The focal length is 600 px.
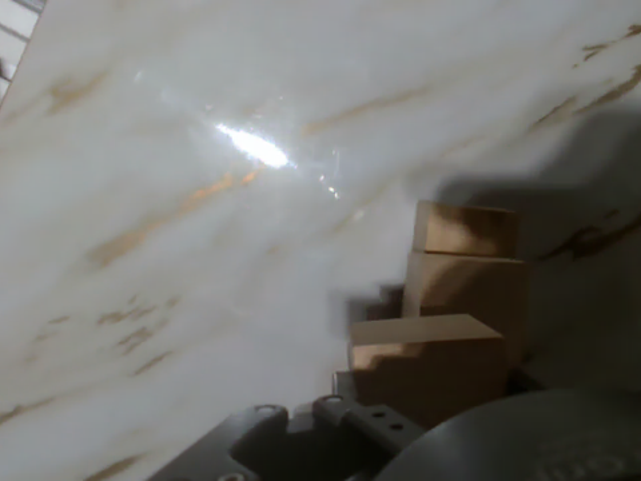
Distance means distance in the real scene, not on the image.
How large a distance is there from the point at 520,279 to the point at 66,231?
0.886ft

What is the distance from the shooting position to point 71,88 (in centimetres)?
36.8

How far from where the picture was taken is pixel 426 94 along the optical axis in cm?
36.3

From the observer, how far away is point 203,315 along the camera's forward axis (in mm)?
381

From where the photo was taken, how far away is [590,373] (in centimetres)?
38.0

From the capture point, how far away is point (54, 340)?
1.264 feet

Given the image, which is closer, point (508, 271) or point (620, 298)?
point (508, 271)

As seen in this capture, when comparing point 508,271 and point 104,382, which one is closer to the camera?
point 508,271

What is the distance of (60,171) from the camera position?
374mm

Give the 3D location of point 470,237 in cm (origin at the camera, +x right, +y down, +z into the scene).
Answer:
(8.0, -0.2, 32.2)

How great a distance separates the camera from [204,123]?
0.368 m

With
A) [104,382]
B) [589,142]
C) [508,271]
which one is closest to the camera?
[508,271]

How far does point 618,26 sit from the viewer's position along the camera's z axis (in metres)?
0.355

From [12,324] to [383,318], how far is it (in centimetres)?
23.4

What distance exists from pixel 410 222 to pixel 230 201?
0.112 meters

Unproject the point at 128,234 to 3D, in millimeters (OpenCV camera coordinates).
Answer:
(-119, -4, 377)

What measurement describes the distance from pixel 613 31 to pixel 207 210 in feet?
0.867

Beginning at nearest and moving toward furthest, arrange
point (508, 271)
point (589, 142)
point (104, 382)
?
point (508, 271)
point (589, 142)
point (104, 382)

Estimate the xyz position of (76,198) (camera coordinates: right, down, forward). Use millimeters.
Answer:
(-150, -26, 375)

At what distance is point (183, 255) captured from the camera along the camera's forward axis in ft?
1.238

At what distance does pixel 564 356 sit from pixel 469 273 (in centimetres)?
14.5

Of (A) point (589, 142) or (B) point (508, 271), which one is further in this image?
(A) point (589, 142)

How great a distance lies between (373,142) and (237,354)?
0.158m
